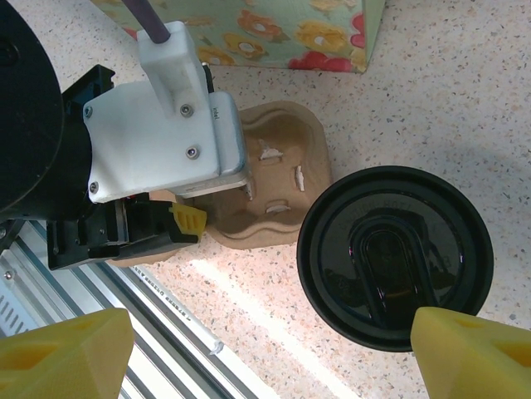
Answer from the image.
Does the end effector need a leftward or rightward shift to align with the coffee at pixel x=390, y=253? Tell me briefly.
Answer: The answer is right.
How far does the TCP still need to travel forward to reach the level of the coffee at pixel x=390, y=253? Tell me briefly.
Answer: Still 53 mm.
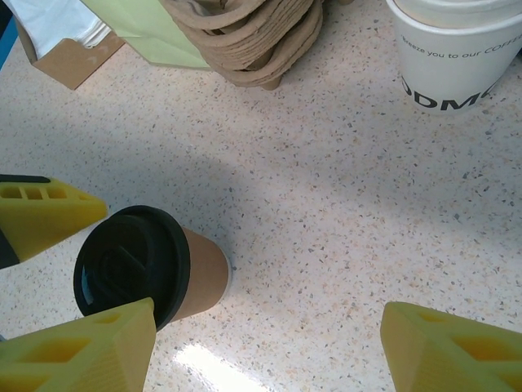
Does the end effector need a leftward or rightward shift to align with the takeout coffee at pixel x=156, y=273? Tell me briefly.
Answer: The answer is left.
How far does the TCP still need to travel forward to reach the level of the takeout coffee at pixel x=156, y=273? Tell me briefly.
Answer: Still 81 mm.
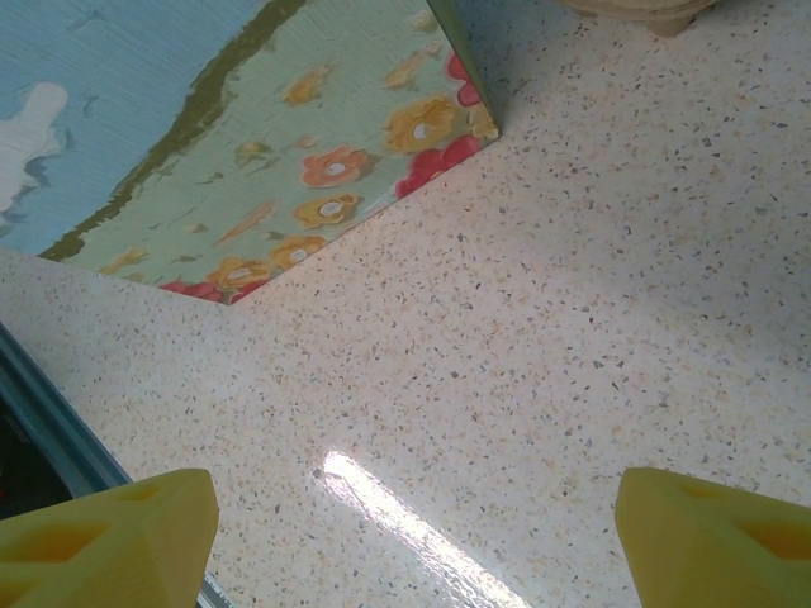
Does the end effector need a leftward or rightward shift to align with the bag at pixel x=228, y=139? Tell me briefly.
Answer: The answer is left.
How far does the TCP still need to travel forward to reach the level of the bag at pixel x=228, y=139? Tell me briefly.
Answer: Still 146 mm.
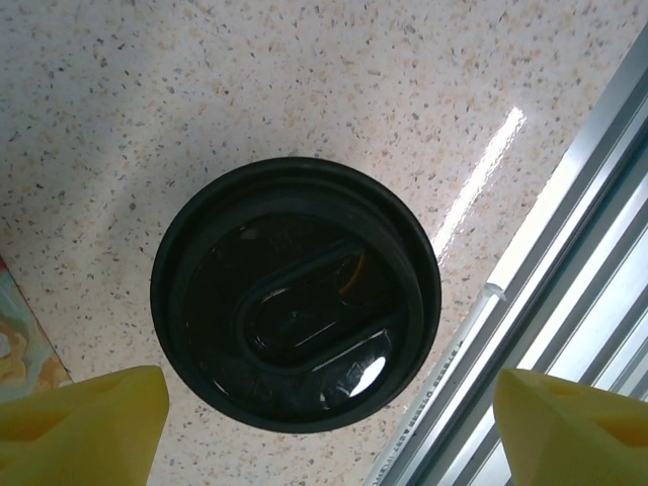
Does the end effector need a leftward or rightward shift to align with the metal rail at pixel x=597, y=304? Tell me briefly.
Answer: The answer is right.
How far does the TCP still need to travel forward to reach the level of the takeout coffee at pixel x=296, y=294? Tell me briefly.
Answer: Still 22 mm.
